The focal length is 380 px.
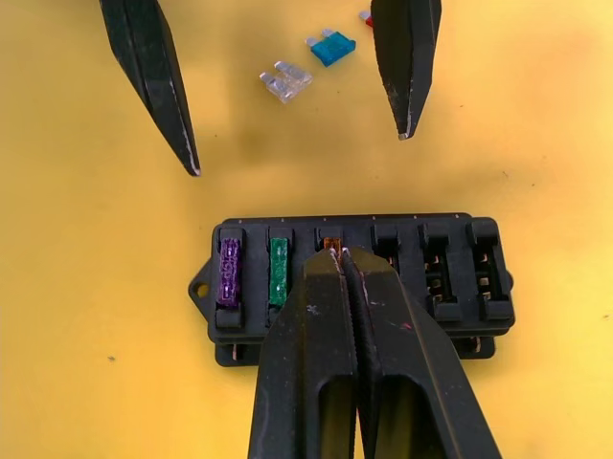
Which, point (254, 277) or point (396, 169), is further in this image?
point (396, 169)

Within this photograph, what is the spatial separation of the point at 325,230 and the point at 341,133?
0.06 meters

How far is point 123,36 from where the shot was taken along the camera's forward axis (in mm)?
102

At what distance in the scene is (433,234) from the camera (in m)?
0.11

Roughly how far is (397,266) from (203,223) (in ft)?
0.24

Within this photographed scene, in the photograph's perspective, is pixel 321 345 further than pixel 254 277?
No

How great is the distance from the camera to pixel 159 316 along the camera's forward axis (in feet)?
0.41

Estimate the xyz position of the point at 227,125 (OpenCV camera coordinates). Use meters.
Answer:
(-0.033, -0.043, 0.156)

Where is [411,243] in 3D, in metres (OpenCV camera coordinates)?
(0.031, 0.004, 0.112)

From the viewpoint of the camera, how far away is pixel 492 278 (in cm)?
10.9

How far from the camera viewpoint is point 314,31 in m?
0.18

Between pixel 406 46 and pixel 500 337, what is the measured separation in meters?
0.10

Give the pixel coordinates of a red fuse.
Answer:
(366, 17)

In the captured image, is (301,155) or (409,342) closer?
(409,342)

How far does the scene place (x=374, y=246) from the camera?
4.39 inches

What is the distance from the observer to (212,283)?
107 millimetres

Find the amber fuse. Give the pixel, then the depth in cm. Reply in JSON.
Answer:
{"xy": [331, 243], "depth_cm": 11.0}

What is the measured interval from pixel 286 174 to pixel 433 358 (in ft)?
0.33

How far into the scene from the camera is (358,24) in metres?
0.18
